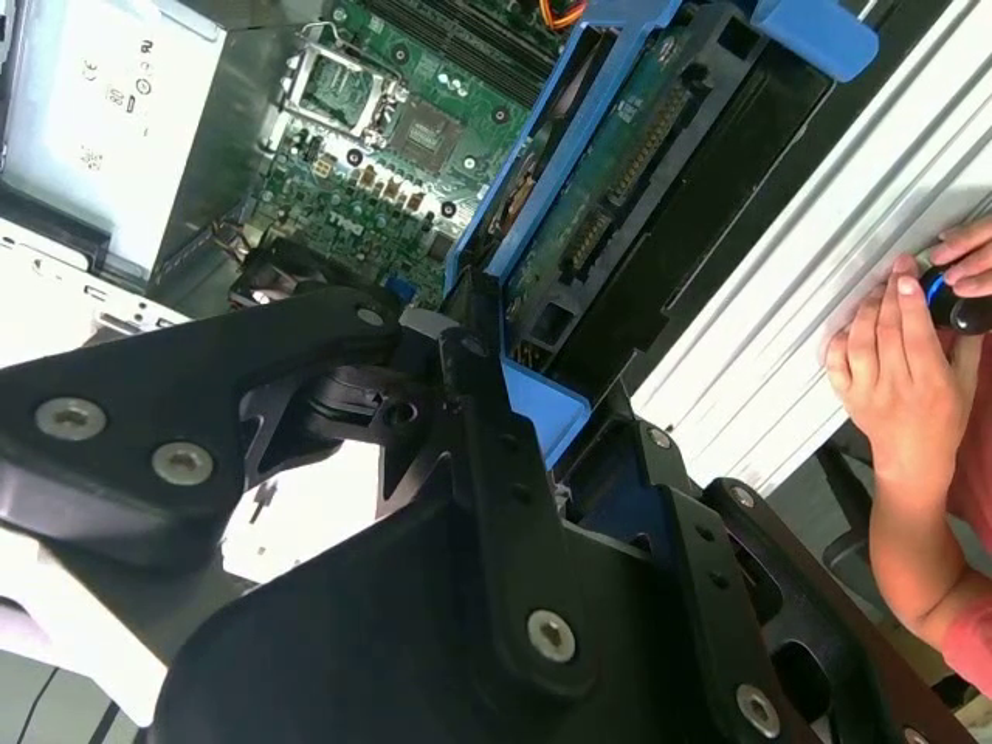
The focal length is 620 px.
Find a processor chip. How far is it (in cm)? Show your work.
Pixel: (425, 138)
Opposite edges: (398, 122), (452, 149)
Span in pixels = √((452 − 398)² + (149 − 122)²) = 60 px
Actual span ≈ 4.1 cm
Distance = focal length × actual span / span in pixels = 620 × 4.1 / 60 = 42.4 cm
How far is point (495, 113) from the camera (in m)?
0.417
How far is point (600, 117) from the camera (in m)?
0.136
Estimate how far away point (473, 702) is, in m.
0.063
